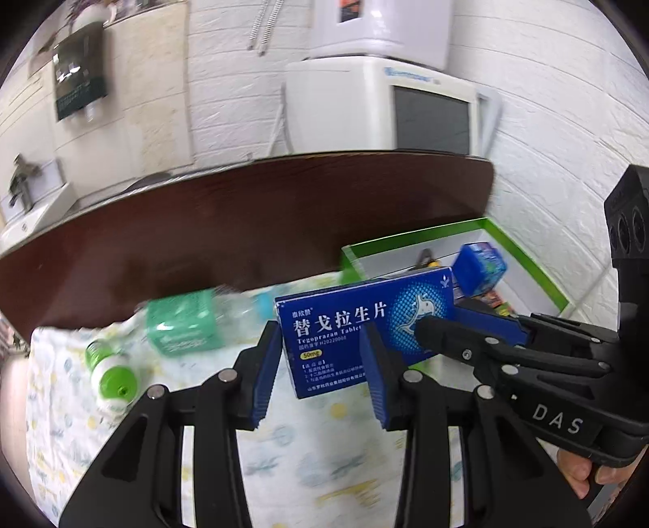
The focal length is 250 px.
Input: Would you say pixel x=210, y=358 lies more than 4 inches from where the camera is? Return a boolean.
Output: true
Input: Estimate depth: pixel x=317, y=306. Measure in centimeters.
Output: about 11.6 centimeters
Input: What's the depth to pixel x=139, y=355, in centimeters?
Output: about 21.8 centimeters
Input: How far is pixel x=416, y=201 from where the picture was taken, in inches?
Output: about 11.1 inches
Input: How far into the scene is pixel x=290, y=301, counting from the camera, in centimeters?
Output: about 11.3 centimeters
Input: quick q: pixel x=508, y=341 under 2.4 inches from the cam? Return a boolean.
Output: false
